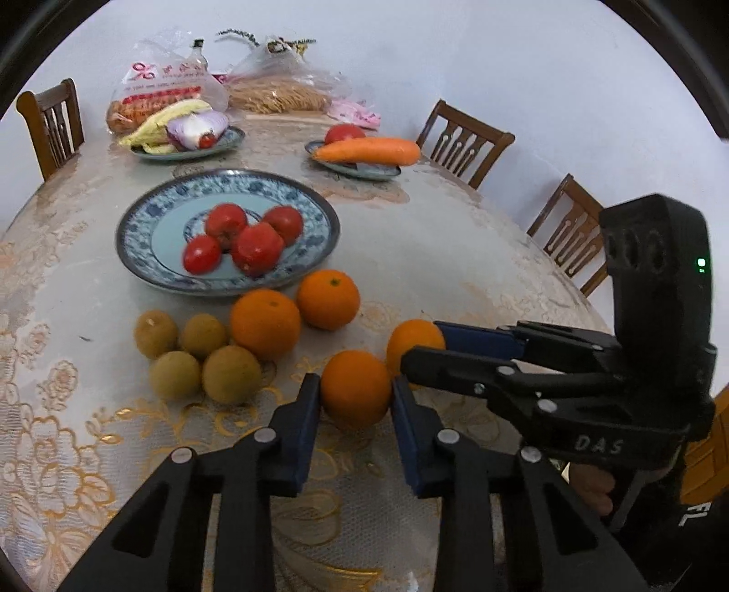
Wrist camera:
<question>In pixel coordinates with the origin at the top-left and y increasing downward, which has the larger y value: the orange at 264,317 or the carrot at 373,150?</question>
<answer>the orange</answer>
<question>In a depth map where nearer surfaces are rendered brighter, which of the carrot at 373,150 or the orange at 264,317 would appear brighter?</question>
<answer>the orange</answer>
